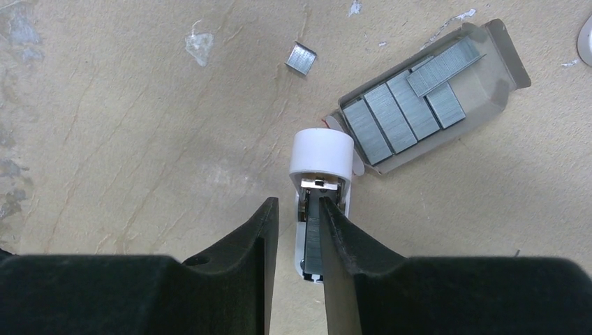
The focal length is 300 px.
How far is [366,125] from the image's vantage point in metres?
0.16

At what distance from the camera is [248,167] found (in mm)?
177

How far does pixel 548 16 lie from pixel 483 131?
59 millimetres

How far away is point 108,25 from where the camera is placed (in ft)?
0.56

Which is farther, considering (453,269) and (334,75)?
(334,75)

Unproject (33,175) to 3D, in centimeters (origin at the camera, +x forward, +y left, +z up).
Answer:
(19.7, 17.7, -0.2)

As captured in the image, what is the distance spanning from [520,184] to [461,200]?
0.03 metres

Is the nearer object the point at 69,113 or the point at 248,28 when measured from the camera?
the point at 248,28

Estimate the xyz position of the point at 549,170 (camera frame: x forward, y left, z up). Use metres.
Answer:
(0.156, -0.129, 0.001)

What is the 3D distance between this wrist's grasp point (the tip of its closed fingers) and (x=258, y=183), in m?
0.04

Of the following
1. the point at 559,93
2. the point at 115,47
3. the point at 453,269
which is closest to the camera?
the point at 453,269

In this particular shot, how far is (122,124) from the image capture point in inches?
7.15

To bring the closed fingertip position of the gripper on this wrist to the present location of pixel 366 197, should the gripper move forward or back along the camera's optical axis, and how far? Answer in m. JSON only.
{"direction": "forward", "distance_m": 0.022}

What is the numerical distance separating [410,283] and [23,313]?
1.65 inches

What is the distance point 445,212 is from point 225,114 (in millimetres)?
135

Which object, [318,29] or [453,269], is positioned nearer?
[453,269]

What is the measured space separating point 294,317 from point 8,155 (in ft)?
0.70

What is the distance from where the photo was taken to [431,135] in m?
0.15

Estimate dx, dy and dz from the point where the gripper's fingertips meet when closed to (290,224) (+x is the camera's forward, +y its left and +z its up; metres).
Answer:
(0.031, 0.005, -0.016)

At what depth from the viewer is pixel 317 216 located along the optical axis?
14.9 cm

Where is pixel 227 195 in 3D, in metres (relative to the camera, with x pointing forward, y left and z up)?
(0.182, 0.045, -0.013)

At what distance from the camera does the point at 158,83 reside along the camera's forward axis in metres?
0.17

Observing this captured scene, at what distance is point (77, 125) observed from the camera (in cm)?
18.5

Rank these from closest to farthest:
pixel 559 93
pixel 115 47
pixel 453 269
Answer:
pixel 453 269
pixel 559 93
pixel 115 47

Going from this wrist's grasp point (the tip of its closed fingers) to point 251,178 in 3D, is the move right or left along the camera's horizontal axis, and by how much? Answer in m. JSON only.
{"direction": "left", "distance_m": 0.028}

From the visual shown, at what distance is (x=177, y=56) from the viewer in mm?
169

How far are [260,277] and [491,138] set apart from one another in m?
0.14
